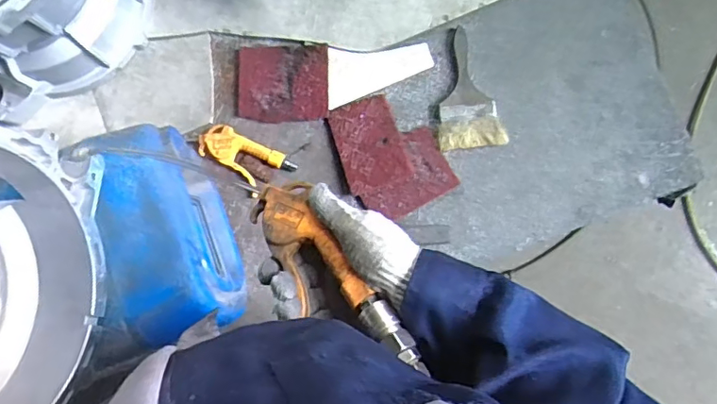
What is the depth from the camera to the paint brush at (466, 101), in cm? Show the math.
Edges: (457, 26), (502, 145)
Physical size across the line of sight ~ 20.6 cm
Size in the image = sqrt((502 - 457)**2 + (145 - 26)**2) = 127 px
Focal length ~ 540 px
Distance from the camera = focal length * physical size / size in the image = 540 * 20.6 / 127 = 87.6 cm
